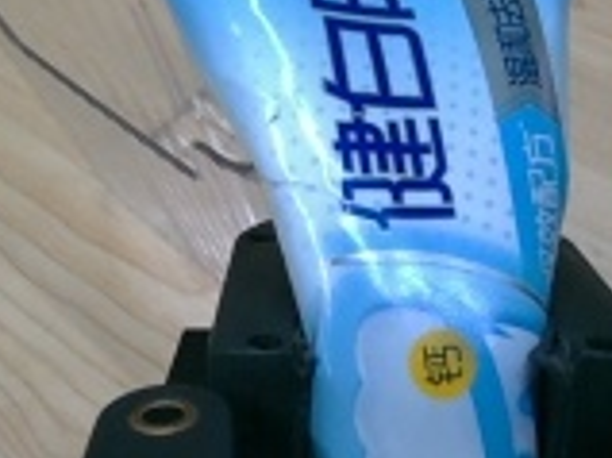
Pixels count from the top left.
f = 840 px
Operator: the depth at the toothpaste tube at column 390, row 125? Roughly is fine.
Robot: The camera is 3 inches from the toothpaste tube at column 390, row 125.
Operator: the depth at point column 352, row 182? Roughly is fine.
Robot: The camera is 3 inches from point column 352, row 182.
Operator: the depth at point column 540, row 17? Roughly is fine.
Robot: The camera is 3 inches from point column 540, row 17.
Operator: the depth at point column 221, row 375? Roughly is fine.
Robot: The camera is 3 inches from point column 221, row 375.
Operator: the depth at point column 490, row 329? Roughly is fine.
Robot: The camera is 3 inches from point column 490, row 329.
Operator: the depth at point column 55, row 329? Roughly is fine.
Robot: The camera is 10 inches from point column 55, row 329.
